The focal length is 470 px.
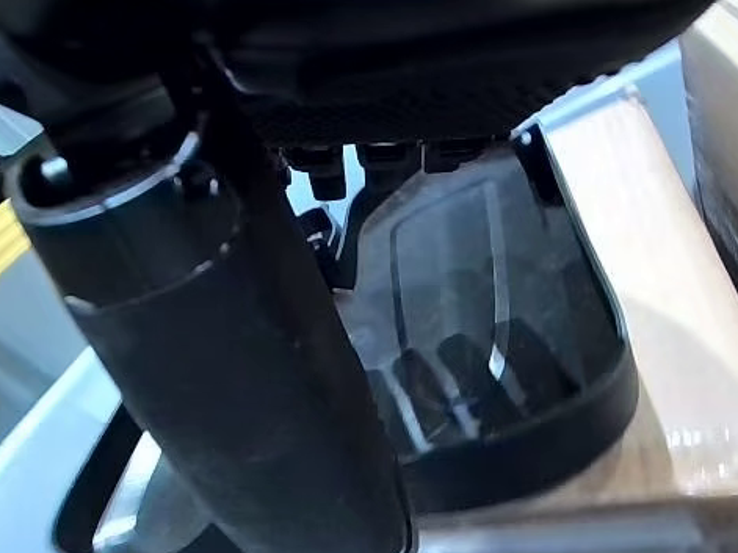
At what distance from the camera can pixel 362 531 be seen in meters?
0.08

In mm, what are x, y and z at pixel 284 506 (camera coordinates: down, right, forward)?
(38, -14, 75)

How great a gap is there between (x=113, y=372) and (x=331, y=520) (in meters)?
0.04

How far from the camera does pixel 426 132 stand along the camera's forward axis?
7.4cm

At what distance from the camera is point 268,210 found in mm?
62

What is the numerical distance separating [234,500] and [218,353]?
0.03 meters

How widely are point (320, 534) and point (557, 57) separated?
0.263 feet

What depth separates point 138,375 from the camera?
0.06 meters

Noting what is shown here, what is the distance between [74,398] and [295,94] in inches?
11.99

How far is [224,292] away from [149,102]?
0.02 meters

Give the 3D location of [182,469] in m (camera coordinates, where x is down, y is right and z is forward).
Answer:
(0.030, -0.029, 0.070)

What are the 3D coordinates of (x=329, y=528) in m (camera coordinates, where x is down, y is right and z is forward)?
(0.044, -0.007, 0.080)

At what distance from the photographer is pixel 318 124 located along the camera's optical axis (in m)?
0.07

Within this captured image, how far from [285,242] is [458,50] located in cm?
3.1

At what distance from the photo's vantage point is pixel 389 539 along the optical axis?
87 mm

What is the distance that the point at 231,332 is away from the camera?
0.06m

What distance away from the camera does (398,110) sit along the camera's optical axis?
6.8cm

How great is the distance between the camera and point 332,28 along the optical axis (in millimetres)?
56
